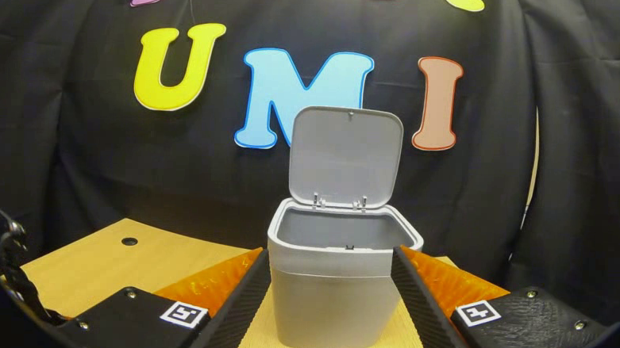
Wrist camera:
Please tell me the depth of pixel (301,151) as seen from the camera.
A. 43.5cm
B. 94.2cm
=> A
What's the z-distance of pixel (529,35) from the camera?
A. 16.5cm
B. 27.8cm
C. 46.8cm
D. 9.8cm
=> C
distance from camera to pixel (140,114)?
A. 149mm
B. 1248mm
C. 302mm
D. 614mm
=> D
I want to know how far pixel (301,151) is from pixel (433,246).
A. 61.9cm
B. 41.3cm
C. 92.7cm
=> A
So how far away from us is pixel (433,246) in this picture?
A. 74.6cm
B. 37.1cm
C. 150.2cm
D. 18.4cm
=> A
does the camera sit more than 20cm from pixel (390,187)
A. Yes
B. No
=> A
